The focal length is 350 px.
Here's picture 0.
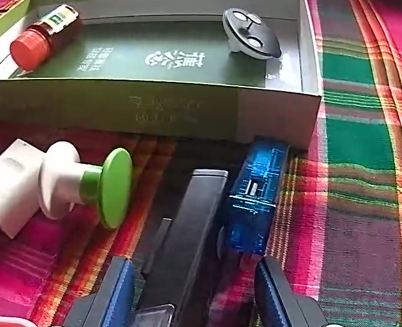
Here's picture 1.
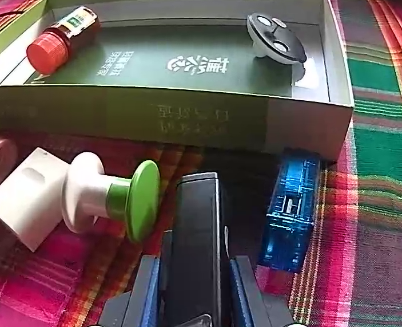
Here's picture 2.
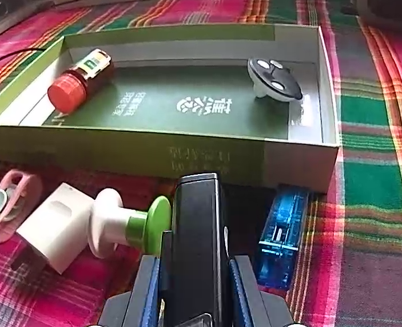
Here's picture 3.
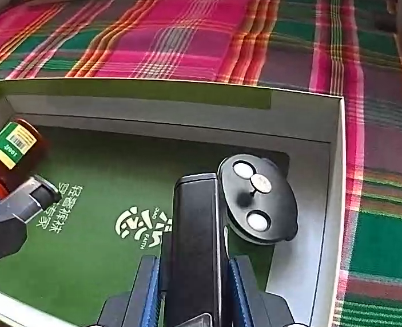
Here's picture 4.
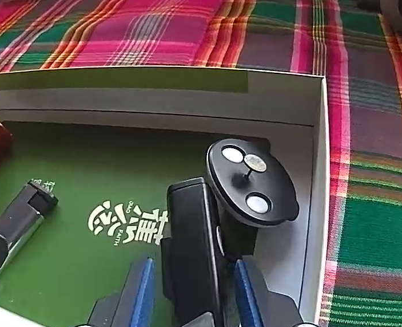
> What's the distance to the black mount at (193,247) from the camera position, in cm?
~12.0 centimeters.
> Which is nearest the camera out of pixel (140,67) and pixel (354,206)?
Pixel (354,206).
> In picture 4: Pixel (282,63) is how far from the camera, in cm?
~22.7 centimeters.
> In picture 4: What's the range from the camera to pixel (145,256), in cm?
~15.1 centimeters.
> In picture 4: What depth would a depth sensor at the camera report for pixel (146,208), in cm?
~16.6 centimeters.
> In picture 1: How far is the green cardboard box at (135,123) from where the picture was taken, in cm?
~17.2 centimeters.
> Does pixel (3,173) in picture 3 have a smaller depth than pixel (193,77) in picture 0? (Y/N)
Y.
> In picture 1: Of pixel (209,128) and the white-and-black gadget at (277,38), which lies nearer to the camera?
Pixel (209,128).
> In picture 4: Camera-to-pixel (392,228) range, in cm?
~14.6 centimeters.
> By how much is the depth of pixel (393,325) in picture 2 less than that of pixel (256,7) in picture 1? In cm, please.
12.5 centimeters.
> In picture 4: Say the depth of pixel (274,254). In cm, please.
~14.5 centimeters.
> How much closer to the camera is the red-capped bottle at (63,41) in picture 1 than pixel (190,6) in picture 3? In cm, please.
10.9 centimeters.
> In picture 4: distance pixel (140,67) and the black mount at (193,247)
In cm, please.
~10.4 centimeters.
